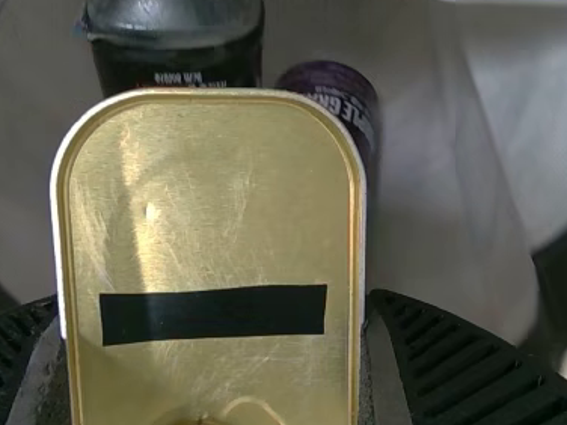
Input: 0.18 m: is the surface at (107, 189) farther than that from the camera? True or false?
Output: false
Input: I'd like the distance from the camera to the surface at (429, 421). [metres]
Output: 0.08 m
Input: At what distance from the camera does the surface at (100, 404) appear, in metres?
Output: 0.10 m
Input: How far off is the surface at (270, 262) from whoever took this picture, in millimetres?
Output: 107 mm
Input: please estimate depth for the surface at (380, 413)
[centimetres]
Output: 8 cm
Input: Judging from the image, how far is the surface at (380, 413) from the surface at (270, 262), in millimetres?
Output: 35 mm
